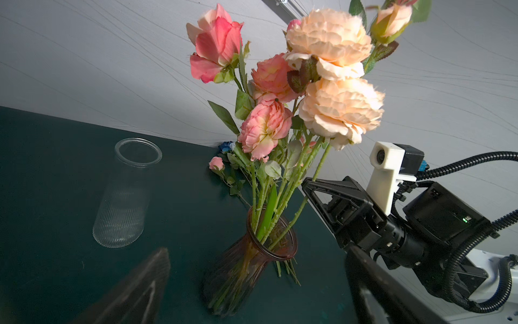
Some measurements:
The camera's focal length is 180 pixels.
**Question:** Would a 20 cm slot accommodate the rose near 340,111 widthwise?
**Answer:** yes

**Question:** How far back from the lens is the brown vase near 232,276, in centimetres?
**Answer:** 31.7 cm.

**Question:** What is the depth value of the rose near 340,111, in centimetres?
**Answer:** About 15.7 cm from the camera.

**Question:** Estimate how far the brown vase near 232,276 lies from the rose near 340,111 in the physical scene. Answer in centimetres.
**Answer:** Straight line: 30.3 cm.

